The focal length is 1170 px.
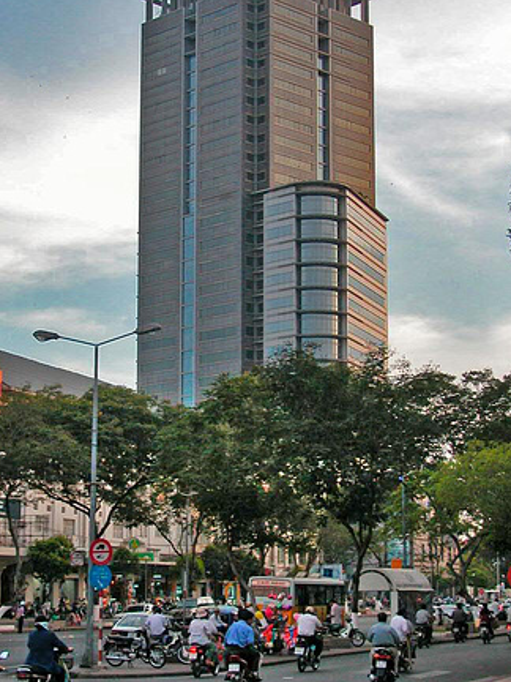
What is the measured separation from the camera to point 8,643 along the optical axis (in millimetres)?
42704

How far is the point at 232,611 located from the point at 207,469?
9.88 m

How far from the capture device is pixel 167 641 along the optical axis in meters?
35.0

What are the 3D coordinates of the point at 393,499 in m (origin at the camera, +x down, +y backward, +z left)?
(9.53, -70.64, -8.28)

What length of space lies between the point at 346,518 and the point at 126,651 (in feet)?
43.1

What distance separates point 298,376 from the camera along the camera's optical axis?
145 feet

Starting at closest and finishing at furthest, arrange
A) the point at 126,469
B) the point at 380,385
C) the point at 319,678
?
1. the point at 319,678
2. the point at 380,385
3. the point at 126,469

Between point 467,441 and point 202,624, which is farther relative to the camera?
point 467,441

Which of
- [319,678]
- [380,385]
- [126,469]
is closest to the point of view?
[319,678]

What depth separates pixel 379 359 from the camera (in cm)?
4569

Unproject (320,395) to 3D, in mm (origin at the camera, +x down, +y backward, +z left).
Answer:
(2031, -43743, -2432)

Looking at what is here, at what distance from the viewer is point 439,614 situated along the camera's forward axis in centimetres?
7433

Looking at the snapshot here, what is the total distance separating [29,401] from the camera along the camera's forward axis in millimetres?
60151

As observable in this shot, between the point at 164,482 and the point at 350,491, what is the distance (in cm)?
1363

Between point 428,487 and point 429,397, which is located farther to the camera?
point 428,487

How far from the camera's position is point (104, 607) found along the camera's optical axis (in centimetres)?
7124

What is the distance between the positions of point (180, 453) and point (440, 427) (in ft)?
37.6

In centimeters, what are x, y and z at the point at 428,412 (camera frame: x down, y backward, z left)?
(286, -4682, -685)

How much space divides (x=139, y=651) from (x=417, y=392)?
16.1 m

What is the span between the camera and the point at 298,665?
30810 mm

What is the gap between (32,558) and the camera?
243ft

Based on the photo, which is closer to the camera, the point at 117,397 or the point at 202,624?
the point at 202,624

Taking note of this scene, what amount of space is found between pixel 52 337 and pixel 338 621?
2073 centimetres
